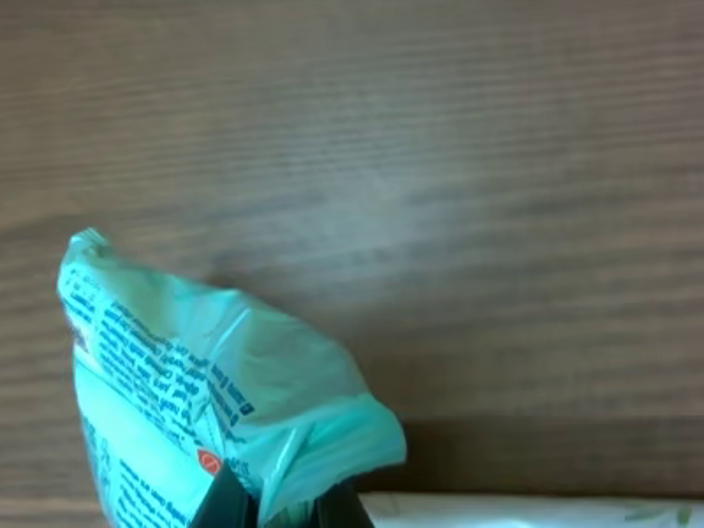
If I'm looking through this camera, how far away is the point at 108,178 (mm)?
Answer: Roughly 227 mm.
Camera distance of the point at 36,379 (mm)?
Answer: Looks like 223 mm.
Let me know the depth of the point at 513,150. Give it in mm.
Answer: The depth is 221 mm.
